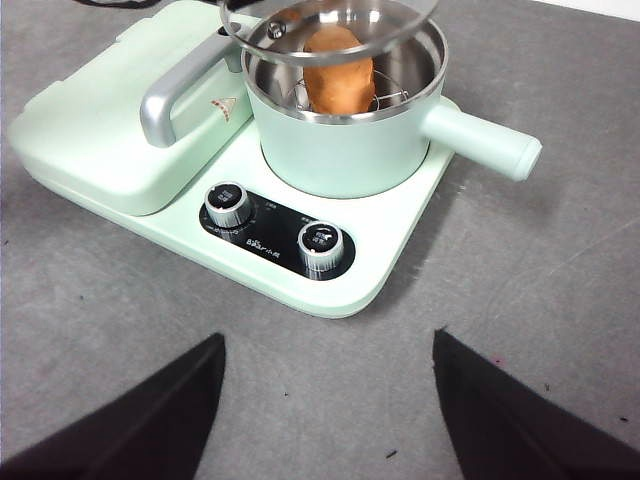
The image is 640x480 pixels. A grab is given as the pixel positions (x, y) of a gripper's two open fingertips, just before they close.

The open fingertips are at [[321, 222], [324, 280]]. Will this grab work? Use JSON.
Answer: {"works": true}

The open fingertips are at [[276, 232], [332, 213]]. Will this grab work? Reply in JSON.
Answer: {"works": false, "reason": "misses"}

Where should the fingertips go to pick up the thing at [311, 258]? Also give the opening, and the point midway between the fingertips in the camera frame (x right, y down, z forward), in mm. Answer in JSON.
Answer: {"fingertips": [[285, 252], [357, 247]], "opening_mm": 54, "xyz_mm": [-5, 9, 339]}

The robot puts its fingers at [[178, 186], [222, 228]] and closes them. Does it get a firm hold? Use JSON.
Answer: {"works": false, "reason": "finger_hits_object"}

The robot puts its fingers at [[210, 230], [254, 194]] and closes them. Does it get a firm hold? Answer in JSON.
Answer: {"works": true}

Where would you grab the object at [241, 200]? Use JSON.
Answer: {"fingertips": [[210, 232], [253, 191]]}

